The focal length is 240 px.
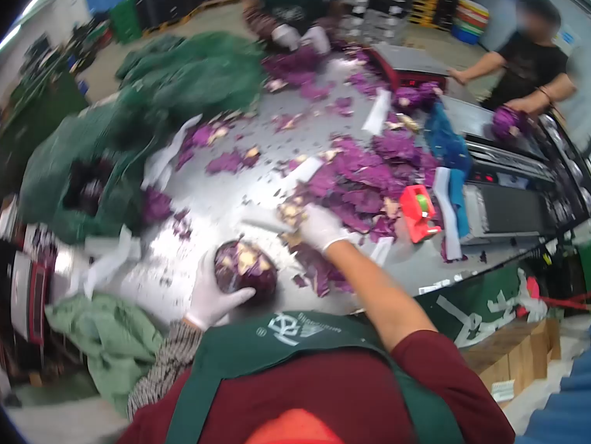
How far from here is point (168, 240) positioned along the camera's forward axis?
55.3 centimetres

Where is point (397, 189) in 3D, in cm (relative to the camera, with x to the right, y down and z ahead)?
(26.5, -8.4, 57.6)

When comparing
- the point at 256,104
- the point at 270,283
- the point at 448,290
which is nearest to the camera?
the point at 270,283

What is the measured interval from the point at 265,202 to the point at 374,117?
452mm

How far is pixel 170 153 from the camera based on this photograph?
63.0 centimetres

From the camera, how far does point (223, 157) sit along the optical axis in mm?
642

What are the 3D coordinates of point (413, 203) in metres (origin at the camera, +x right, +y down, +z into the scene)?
(0.282, -0.044, 0.521)

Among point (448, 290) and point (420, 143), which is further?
point (448, 290)

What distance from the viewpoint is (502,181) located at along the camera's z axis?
485mm

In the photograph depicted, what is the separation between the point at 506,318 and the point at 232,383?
2.02 metres

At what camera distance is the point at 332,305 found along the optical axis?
0.49 meters

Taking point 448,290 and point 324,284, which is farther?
point 448,290

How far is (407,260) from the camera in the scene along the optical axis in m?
0.54

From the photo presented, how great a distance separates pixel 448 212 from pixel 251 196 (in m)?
0.53

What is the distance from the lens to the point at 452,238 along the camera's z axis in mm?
524

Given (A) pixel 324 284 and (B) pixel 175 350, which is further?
(A) pixel 324 284

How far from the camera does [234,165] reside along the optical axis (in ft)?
2.06

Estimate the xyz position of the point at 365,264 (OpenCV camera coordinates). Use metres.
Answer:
(0.112, 0.069, 0.366)

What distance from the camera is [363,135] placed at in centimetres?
67.3

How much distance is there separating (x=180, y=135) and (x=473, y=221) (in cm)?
85.7

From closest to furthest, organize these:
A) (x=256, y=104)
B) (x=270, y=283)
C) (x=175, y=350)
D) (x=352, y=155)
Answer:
(x=175, y=350)
(x=270, y=283)
(x=352, y=155)
(x=256, y=104)

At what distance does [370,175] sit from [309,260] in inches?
10.63

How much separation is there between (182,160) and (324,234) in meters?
0.48
